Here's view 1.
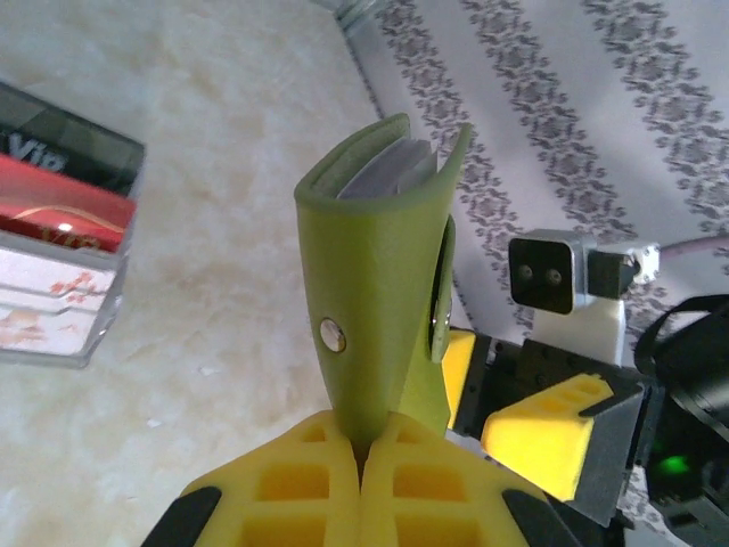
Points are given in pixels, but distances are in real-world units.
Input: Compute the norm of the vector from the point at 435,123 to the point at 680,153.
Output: They're about 34.8 cm apart.
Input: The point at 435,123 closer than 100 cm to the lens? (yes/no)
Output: yes
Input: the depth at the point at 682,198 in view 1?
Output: 56.5 cm or so.
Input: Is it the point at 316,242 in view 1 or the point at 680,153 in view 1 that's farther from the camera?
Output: The point at 680,153 in view 1 is deeper.
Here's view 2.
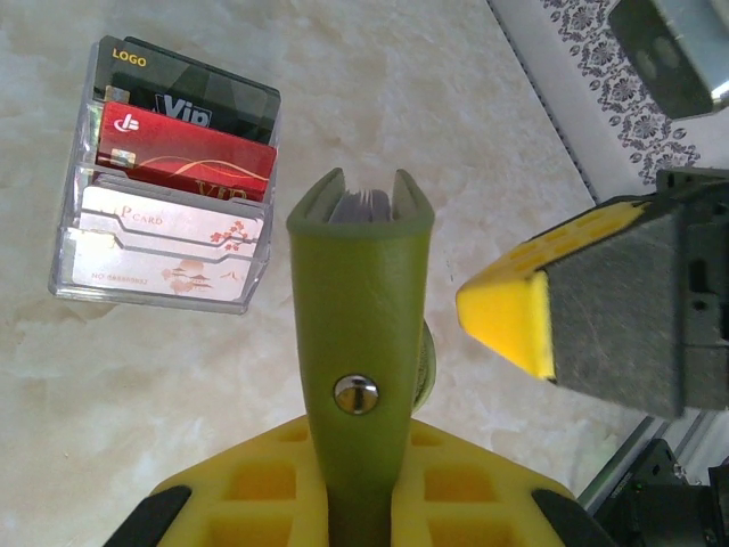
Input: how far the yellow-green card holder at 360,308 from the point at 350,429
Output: I'd say 1.8 cm.
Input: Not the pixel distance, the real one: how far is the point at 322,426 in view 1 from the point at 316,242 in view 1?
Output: Around 3.7 cm, point to point.
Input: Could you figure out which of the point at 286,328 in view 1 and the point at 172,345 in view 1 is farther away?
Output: Looks like the point at 286,328 in view 1.
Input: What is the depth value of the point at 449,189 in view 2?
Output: Roughly 44.0 cm.
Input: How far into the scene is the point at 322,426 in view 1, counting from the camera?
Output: It's about 8.5 cm away.
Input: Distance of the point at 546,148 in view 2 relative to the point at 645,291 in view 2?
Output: It comes to 52.1 cm.
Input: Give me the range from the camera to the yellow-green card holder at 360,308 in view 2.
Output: 5.4 cm, roughly.
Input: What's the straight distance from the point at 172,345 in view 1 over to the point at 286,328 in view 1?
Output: Around 10.7 cm.
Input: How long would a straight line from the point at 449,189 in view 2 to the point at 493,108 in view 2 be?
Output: I'd say 17.7 cm.
